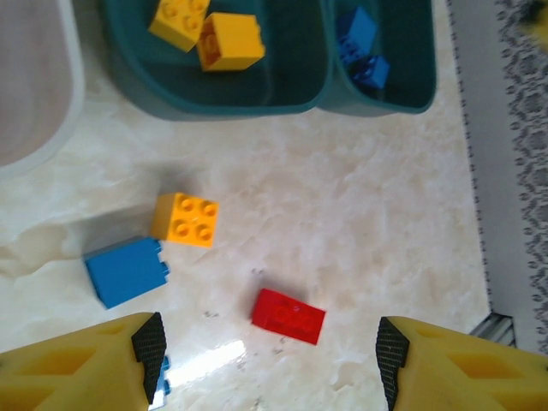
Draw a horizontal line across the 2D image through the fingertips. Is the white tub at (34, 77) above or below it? The white tub at (34, 77) appears above the fingertips in the 2D image.
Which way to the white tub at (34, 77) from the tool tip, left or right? It's left for the white tub at (34, 77).
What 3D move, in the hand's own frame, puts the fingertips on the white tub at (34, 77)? It's 14.3 cm left, 5.5 cm up and 14.5 cm forward.
